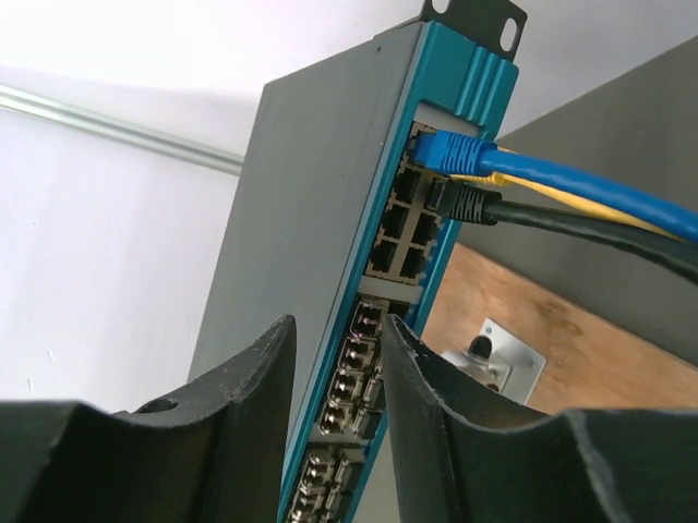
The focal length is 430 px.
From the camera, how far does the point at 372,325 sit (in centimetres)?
16.4

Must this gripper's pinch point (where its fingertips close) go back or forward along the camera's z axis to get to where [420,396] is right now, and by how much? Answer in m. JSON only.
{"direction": "back", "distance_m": 0.067}

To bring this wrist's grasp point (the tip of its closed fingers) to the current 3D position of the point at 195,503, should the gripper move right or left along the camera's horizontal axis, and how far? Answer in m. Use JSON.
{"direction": "left", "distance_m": 0.017}

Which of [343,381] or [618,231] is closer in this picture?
[618,231]

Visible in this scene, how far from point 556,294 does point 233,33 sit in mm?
434

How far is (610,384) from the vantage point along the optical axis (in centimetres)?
35.4

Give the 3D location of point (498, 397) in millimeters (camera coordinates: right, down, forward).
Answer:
(29, 25, 82)

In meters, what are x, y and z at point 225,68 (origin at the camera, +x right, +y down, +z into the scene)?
(-0.150, -0.239, 0.515)

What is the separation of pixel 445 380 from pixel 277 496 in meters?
0.05

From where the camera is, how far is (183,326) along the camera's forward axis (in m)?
0.74

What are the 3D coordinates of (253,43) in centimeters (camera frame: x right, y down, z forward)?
(-10.4, -24.3, 46.3)

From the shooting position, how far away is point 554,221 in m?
0.11

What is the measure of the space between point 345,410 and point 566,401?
300mm

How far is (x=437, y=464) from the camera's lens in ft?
0.21

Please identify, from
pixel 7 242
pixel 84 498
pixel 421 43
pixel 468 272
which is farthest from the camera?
pixel 7 242

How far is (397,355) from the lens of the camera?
108mm

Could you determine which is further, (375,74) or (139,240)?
(139,240)

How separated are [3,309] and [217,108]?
0.44m

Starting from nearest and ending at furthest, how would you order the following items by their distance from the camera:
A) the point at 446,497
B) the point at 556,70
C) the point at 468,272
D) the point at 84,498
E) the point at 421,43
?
the point at 84,498
the point at 446,497
the point at 421,43
the point at 556,70
the point at 468,272

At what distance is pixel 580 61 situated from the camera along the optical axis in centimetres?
41.7

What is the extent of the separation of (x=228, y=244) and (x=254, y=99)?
0.28 m

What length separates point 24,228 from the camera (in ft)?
2.14

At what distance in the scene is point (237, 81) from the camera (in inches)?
21.27

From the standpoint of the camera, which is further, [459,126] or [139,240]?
[139,240]

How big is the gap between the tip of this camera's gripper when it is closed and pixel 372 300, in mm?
22

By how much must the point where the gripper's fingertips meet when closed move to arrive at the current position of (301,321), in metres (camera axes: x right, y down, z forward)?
(-0.017, 0.005, 0.041)

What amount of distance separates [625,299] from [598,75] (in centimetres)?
23.2
